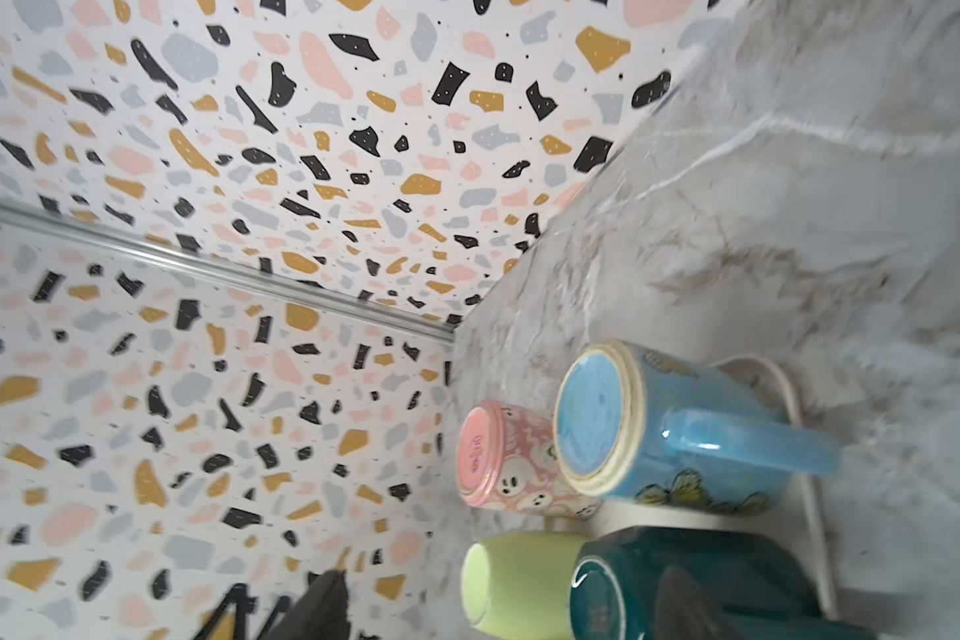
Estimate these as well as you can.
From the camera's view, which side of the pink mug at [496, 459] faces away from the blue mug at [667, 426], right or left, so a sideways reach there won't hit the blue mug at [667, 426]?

left

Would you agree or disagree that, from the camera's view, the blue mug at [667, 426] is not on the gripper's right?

disagree

